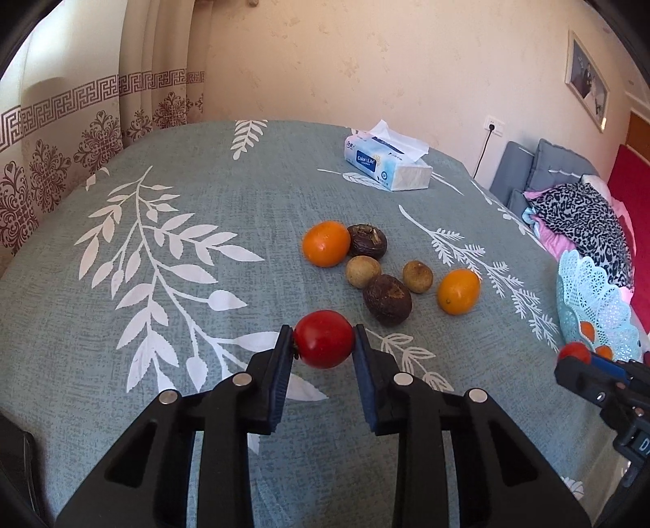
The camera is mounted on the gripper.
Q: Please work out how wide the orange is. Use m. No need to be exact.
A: 0.04 metres
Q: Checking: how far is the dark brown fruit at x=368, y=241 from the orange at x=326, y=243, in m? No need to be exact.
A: 0.04 metres
